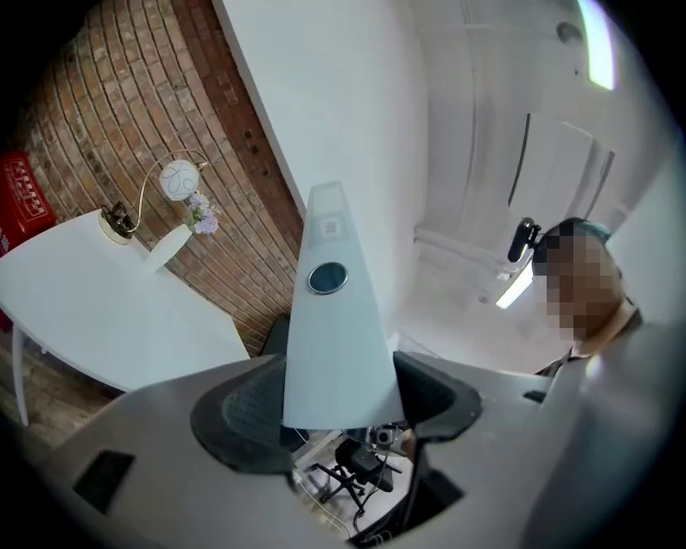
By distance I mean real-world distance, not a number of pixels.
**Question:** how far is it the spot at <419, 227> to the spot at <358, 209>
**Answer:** 1385 mm.

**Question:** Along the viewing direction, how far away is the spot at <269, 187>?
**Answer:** 737 mm.

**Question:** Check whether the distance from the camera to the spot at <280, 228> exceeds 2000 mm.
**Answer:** Nope.

